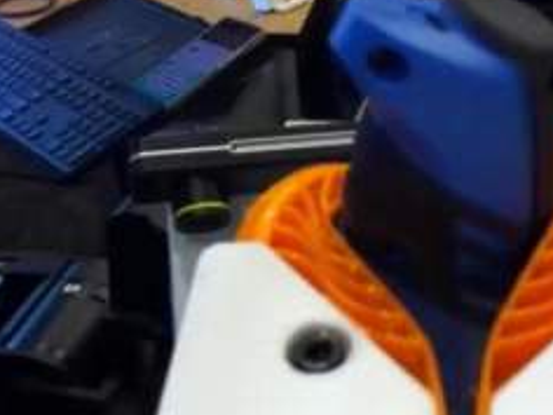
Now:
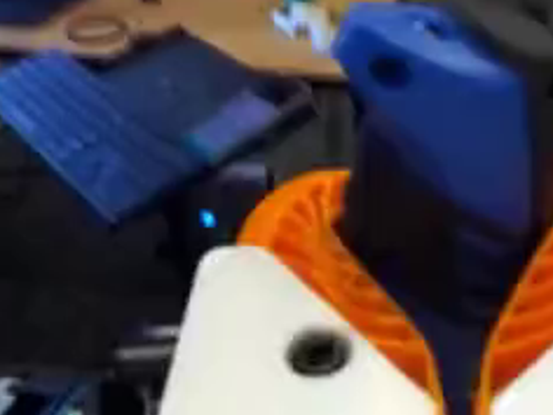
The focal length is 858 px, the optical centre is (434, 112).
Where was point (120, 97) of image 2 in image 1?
[62, 53]
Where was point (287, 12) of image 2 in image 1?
out of view
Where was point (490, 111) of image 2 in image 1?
moved
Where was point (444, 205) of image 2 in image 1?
moved
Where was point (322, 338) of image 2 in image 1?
on the gripper
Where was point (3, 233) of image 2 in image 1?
out of view
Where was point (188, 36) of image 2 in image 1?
out of view
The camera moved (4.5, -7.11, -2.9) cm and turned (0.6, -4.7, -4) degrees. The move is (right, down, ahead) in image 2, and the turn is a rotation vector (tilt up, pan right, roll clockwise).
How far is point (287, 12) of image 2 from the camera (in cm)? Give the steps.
In image 1: out of view, so can't triangulate
Depth: about 174.9 cm
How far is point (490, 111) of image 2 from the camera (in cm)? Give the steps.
In image 1: it moved, so can't triangulate
Depth: about 15.8 cm
